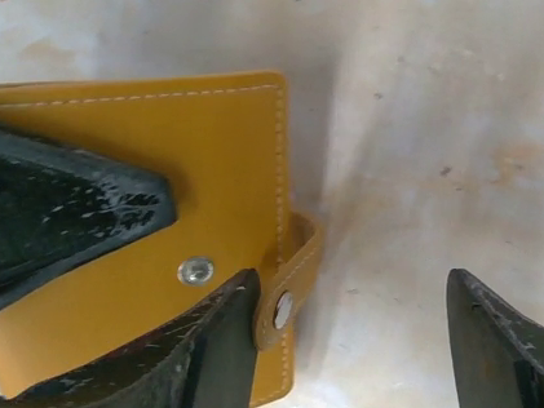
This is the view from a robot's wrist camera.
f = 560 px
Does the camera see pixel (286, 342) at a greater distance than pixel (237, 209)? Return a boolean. True
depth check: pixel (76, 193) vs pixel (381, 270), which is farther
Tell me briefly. Pixel (381, 270) sits farther back.
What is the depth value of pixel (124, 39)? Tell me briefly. Close to 18.7 centimeters.
